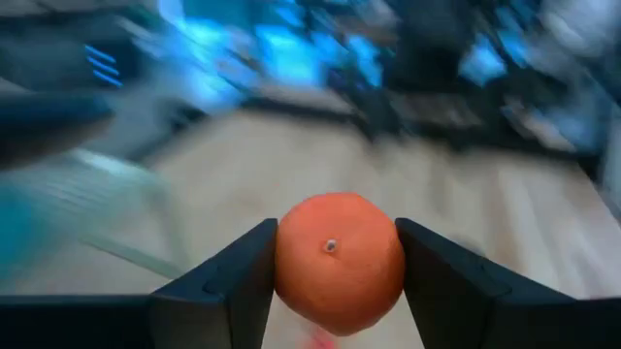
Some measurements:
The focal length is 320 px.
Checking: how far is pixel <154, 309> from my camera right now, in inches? Around 1.4 inches.
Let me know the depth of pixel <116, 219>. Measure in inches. Around 17.1 inches.
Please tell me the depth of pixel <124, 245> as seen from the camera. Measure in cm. Around 39.5 centimetres.
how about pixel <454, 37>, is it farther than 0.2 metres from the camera Yes.
